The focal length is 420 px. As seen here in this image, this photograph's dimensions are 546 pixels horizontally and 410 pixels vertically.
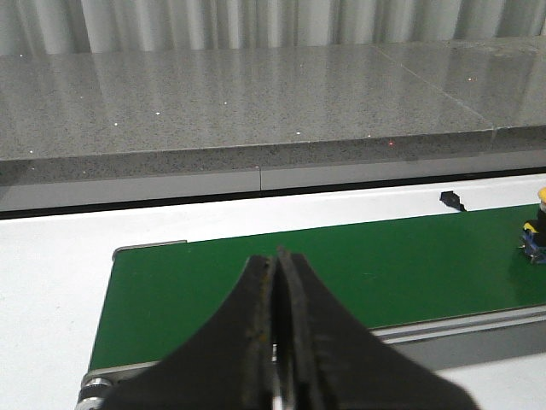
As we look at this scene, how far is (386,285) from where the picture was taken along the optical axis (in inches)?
16.07

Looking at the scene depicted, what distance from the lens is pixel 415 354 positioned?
38.8 centimetres

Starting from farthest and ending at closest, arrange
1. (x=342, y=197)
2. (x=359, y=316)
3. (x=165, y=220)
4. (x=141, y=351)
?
(x=342, y=197), (x=165, y=220), (x=359, y=316), (x=141, y=351)

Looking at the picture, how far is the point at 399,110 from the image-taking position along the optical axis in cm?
73.2

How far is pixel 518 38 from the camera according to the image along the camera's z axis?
1222mm

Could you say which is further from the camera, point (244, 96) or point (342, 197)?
point (244, 96)

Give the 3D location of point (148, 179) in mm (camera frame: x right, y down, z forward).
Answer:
(-190, -9, 637)

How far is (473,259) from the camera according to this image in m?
0.438

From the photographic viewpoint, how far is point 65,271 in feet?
1.740

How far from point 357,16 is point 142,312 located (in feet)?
3.350

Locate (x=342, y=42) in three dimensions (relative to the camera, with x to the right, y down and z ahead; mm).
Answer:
(196, -408, 1195)

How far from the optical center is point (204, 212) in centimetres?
64.1

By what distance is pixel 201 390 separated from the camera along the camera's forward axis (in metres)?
0.058

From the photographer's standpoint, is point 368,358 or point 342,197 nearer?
point 368,358

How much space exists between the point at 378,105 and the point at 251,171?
274mm

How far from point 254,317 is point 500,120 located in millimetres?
721

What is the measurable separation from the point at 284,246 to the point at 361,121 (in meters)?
0.316

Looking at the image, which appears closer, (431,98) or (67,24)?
(431,98)

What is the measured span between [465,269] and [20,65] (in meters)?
1.070

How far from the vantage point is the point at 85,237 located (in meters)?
0.590

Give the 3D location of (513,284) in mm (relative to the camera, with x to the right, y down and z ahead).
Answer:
(230, 94, 406)

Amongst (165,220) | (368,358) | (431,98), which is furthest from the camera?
(431,98)

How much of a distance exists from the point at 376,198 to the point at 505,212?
19.8 cm
